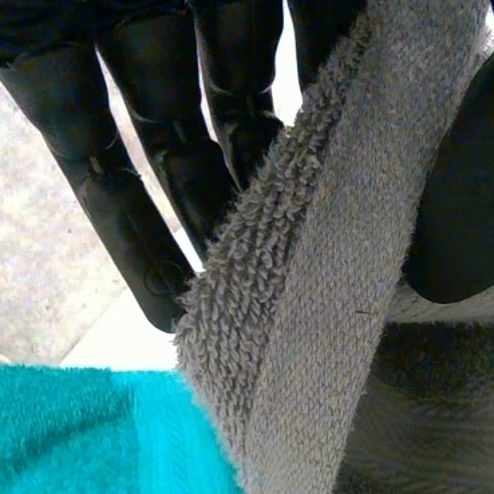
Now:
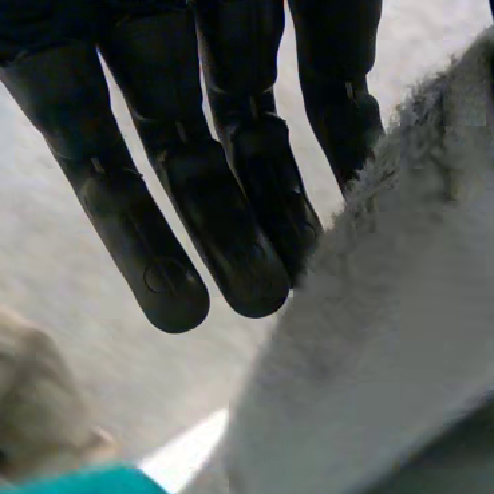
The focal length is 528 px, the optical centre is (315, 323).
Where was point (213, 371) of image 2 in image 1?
[92, 263]
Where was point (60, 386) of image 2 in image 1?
out of view
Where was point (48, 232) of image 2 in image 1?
out of view
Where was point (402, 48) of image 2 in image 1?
out of view
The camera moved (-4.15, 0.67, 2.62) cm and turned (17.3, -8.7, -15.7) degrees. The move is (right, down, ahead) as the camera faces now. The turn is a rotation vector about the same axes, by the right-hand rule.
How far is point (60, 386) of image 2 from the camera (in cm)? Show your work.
Same point in image 1: out of view, so can't triangulate
Depth ≈ 37.6 cm
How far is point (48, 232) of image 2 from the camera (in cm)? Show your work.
Same point in image 1: out of view, so can't triangulate
Depth ≈ 52.3 cm
